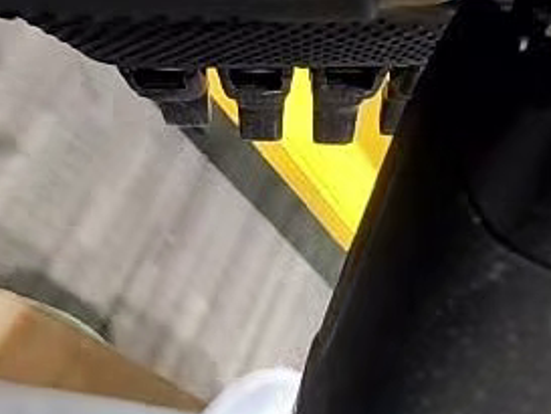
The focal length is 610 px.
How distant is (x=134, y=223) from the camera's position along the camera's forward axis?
0.810m

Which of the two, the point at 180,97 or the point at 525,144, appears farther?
the point at 180,97

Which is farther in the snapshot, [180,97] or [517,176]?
[180,97]

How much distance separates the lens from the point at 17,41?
66.9 cm

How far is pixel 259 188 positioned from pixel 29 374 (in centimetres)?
58.5

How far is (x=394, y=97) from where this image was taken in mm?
151

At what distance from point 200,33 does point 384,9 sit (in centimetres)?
2.8

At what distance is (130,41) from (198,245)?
0.833 meters

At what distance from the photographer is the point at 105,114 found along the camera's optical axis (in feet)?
2.502

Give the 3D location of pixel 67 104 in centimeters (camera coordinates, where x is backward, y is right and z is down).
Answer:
(-72.2, -24.7, -12.2)

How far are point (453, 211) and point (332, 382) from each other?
28 mm

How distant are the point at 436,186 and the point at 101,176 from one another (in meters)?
0.745

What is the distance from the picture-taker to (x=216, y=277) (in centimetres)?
94.7

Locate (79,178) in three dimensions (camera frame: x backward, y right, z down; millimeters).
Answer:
(-743, -239, -34)

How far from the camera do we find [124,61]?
96 millimetres

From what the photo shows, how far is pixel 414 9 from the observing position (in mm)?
69

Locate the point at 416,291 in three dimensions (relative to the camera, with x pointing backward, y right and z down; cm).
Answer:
(-6.2, 1.4, 0.9)

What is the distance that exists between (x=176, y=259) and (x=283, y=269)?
268 millimetres

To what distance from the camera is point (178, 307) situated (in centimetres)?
89.2

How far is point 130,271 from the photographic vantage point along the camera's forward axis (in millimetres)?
817
